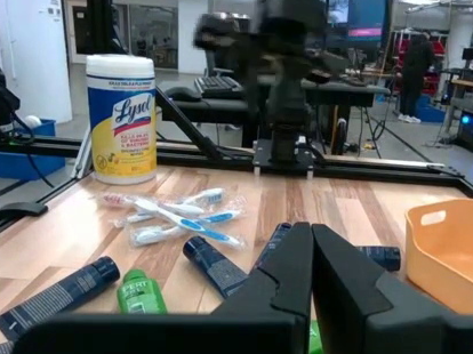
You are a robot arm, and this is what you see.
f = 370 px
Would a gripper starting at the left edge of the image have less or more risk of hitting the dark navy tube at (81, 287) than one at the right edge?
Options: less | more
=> more
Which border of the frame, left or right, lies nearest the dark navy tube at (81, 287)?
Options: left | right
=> left
